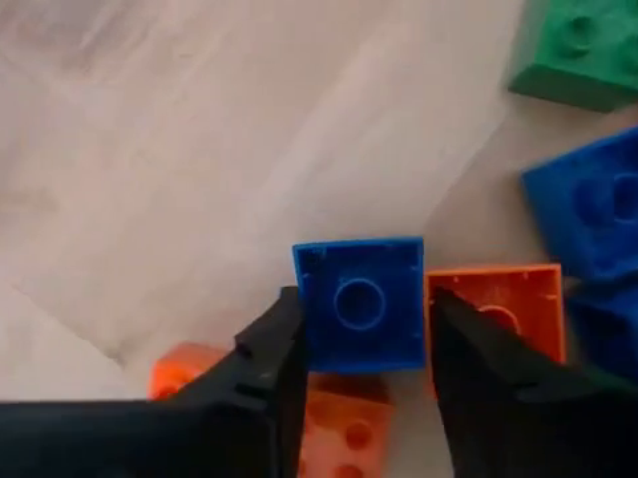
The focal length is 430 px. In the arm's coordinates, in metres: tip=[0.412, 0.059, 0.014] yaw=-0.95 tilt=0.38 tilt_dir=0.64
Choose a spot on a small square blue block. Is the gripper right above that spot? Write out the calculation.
Small square blue block: at (359, 302)
Spot straight below the gripper: (359, 317)
Offset right in the image ~ 0.000 m
Offset up in the image ~ 0.005 m
Image right, in the arm's axes = (cos(yaw), sin(yaw)) = (cos(-0.95), sin(-0.95)) = (0.582, -0.813)
Image up, in the arm's axes = (-sin(yaw), cos(yaw)) = (0.813, 0.582)
Move = offset right * image right + offset up * image up = 0.000 * (0.582, -0.813) + 0.005 * (0.813, 0.582) = (0.004, 0.003) m
Target = tip + move = (0.412, 0.059) + (0.004, 0.003) = (0.416, 0.062) m
Distance to move = sqrt(0.004**2 + 0.003**2) = 0.005 m
Lined up (within 0.02 m)? 0.005 < 0.02, so yes
